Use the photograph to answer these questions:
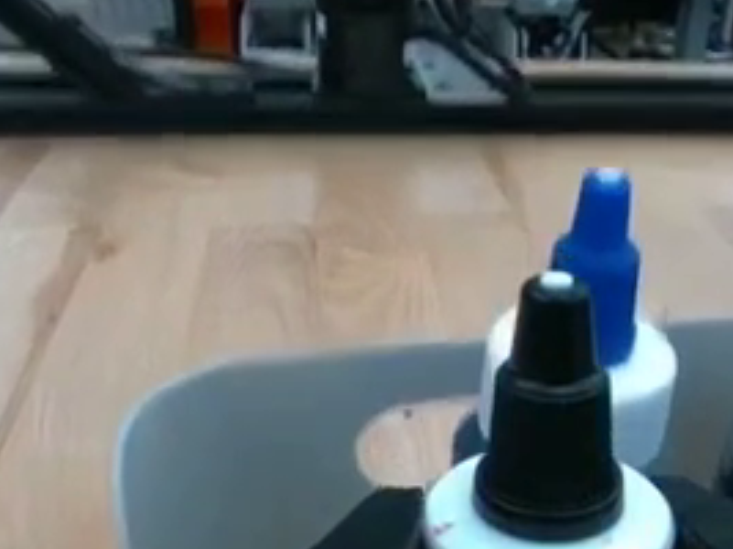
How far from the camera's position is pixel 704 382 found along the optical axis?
0.531ft

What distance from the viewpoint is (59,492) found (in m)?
0.248

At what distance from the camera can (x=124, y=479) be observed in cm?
13.4

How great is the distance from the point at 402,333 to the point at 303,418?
176mm

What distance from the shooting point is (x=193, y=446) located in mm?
142

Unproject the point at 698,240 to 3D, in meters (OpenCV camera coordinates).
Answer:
(0.152, -0.016, 0.399)

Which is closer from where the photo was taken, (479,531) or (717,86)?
(479,531)

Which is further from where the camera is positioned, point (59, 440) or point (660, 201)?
point (660, 201)

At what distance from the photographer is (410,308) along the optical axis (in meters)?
0.341

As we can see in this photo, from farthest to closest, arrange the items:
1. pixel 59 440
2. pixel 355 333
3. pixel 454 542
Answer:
pixel 355 333, pixel 59 440, pixel 454 542

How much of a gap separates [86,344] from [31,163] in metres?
0.192

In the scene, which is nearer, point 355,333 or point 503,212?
point 355,333

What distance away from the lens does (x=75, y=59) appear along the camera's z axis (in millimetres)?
510

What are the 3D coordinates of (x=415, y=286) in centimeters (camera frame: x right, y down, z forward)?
(2.0, 0.5, 35.7)

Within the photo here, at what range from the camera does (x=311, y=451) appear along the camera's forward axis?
0.503 feet

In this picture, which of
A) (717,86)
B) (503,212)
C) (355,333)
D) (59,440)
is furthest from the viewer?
(717,86)

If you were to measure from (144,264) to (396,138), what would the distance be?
0.197m

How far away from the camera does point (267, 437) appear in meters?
0.149

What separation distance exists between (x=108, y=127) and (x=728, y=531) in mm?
479

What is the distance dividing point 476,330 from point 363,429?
0.578 feet

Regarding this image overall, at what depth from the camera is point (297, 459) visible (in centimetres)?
15.2

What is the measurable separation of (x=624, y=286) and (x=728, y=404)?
66mm

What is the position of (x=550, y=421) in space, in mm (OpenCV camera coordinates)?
(17, 13, 79)
